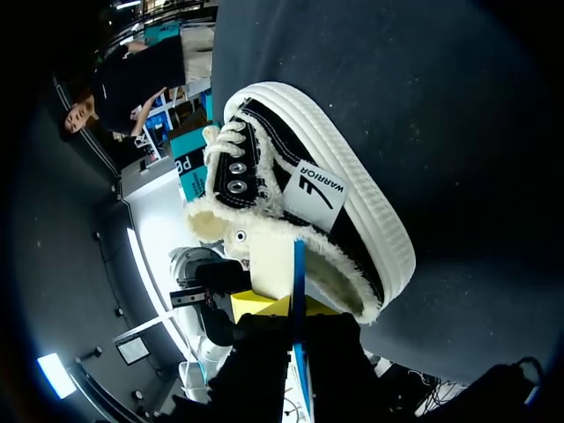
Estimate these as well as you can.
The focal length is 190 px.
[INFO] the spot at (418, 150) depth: 3.2 inches
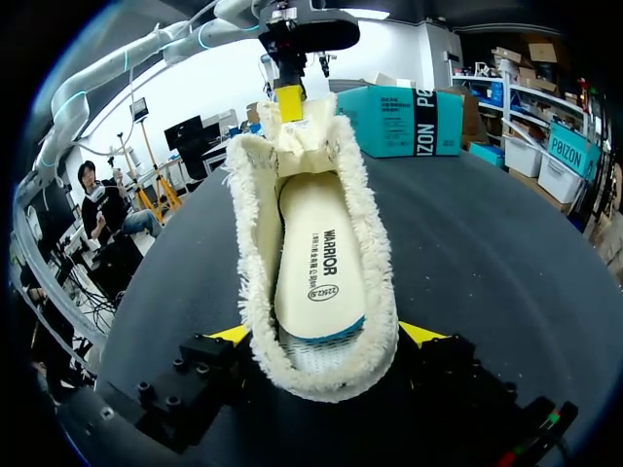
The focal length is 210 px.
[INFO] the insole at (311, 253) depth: 4.4 inches
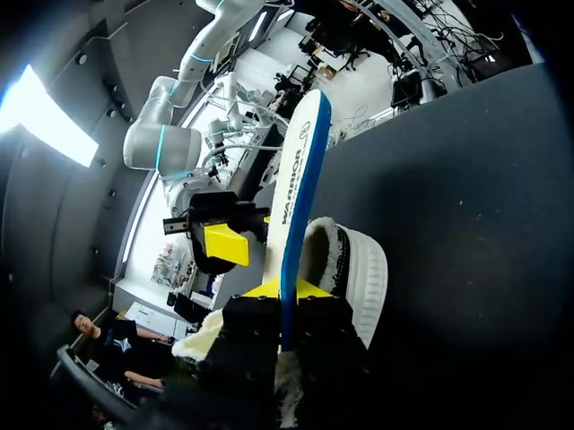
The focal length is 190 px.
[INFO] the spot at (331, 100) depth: 108.7 inches
